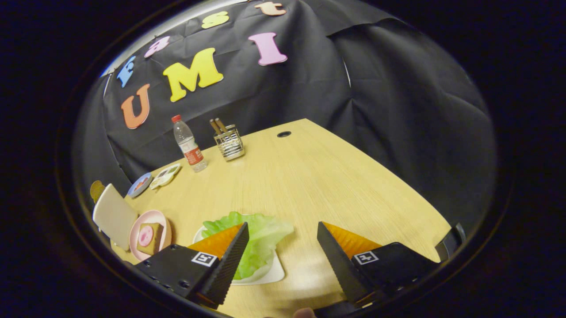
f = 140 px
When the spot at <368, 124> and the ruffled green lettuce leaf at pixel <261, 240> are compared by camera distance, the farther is the spot at <368, 124>.
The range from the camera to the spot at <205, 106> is 65.4 centimetres.
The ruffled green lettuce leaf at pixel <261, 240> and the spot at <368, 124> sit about 82.2 centimetres from each other.
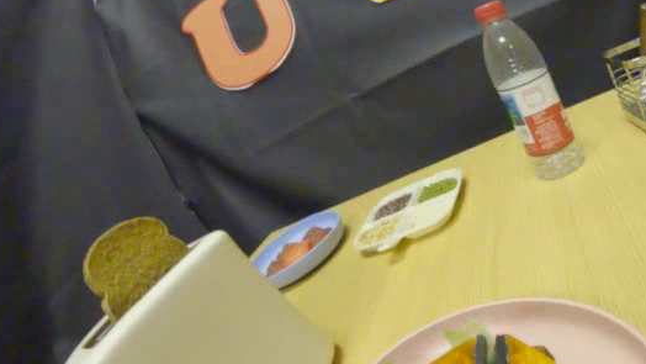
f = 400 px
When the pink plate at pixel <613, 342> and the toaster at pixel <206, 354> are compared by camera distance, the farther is the toaster.
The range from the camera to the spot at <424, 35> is 74.0 centimetres.
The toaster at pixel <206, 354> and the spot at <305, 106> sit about 73.2 centimetres from each other.
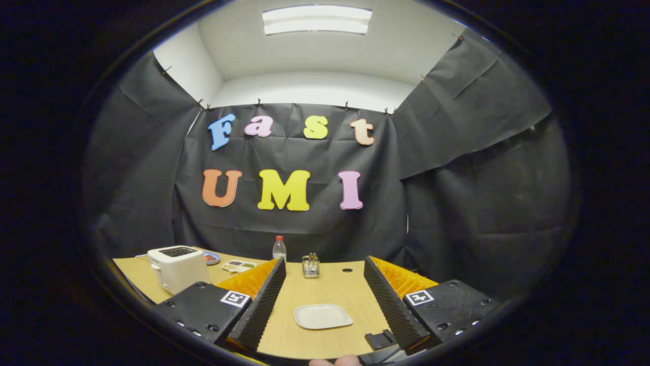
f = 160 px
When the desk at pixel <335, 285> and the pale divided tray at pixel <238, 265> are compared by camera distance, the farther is the pale divided tray.
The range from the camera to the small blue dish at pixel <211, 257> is 62.9 centimetres.
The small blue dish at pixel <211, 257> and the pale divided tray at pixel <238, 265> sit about 18.6 centimetres from each other.
